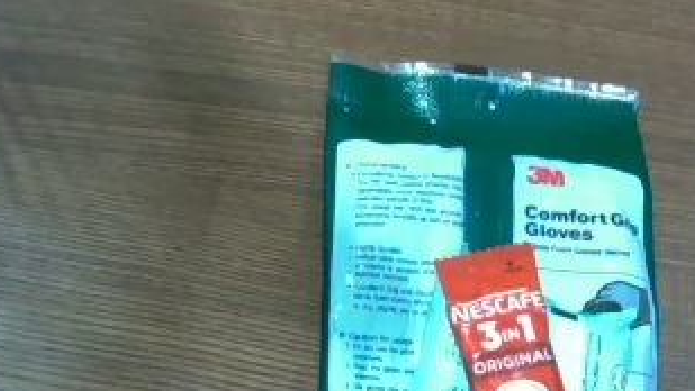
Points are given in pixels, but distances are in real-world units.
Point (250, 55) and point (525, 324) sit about 162 mm from each other.
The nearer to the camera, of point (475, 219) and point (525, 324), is point (525, 324).
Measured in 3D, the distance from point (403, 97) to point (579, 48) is 92 mm.
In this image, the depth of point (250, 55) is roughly 314 mm.
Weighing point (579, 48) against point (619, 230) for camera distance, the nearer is point (619, 230).
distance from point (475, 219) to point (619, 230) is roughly 59 mm
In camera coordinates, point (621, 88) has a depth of 340 mm.
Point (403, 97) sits 314 mm from the camera.
